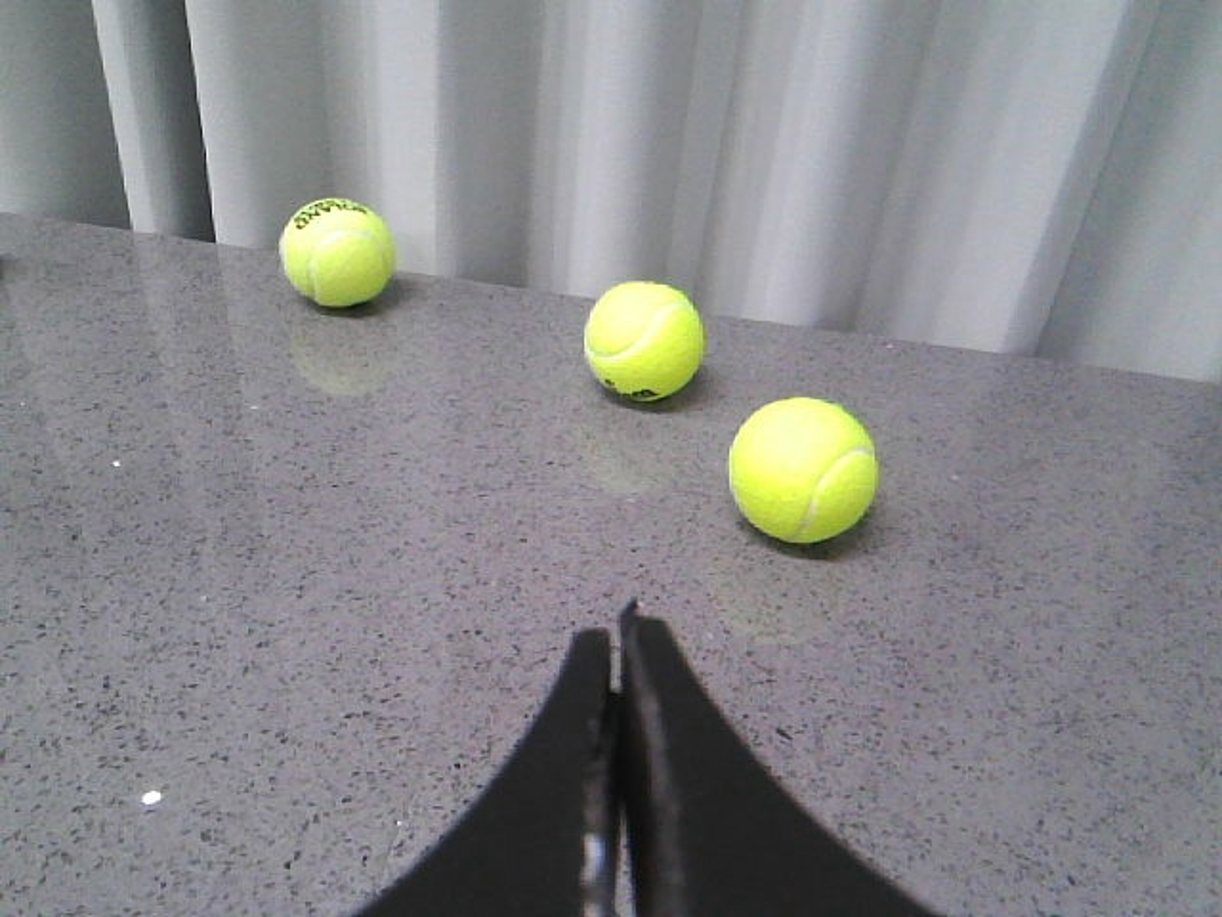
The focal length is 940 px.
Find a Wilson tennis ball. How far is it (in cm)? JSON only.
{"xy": [642, 325], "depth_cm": 50.5}
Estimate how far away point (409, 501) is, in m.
0.44
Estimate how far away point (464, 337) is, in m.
0.59
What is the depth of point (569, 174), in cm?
63.4
